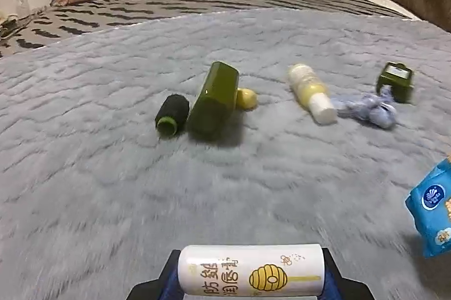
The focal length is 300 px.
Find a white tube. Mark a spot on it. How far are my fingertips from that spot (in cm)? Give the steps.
Where the fingertips would meet: at (251, 258), depth: about 13.1 cm
White tube: at (249, 270), depth: about 10.2 cm
Ahead = object depth - fingertip depth = 10.2 - 13.1 = -2.9 cm
Right of the fingertips: about -0.1 cm
Down from the fingertips: about -0.3 cm
Total distance = sqrt(ahead^2 + right^2 + down^2) = sqrt((-2.9)^2 + (-0.1)^2 + (-0.3)^2) = 2.9 cm
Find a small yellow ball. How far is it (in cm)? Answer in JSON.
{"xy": [246, 98], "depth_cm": 30.7}
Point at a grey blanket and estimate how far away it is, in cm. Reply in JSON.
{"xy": [54, 208], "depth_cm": 20.0}
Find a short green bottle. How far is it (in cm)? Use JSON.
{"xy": [396, 80], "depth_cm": 31.6}
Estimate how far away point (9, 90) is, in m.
0.370
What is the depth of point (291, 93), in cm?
33.6
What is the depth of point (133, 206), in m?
0.208
